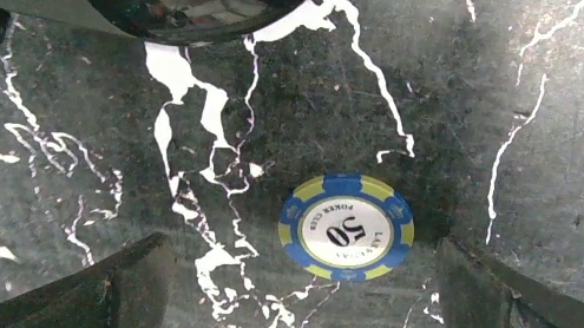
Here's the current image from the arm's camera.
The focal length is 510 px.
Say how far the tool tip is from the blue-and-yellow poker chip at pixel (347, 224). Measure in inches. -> 0.6 inches
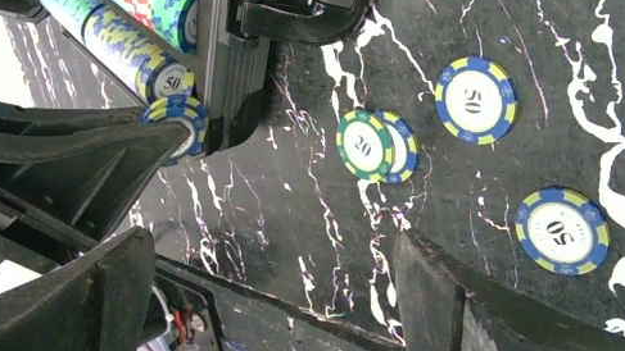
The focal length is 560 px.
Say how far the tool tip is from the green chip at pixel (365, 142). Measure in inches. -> 6.4 inches
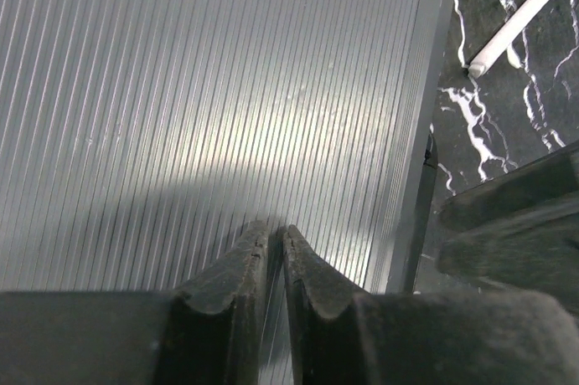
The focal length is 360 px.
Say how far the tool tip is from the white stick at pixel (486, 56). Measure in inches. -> 9.0 inches
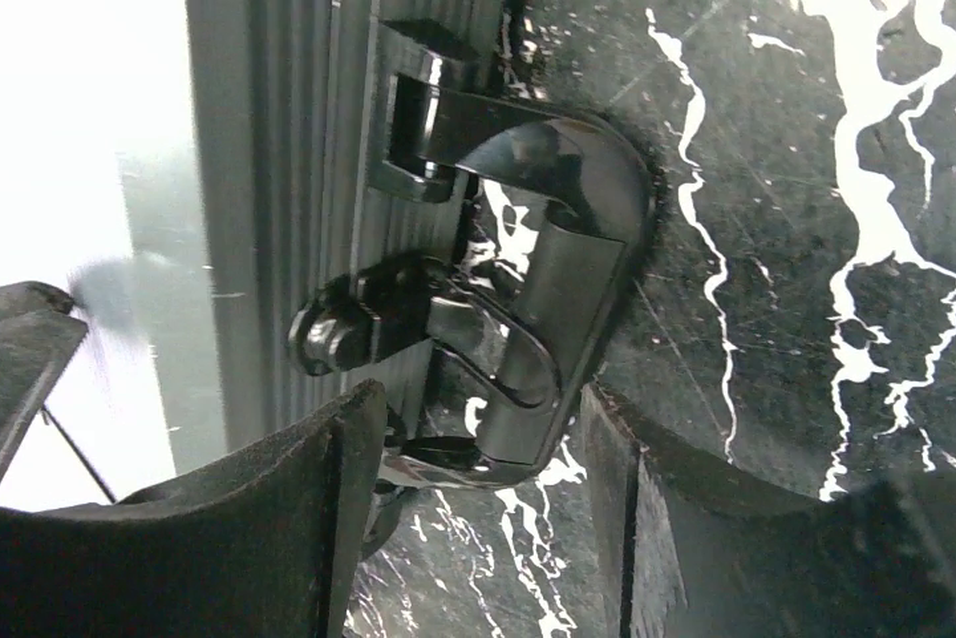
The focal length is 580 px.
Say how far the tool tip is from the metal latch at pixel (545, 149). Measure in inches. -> 2.5 inches
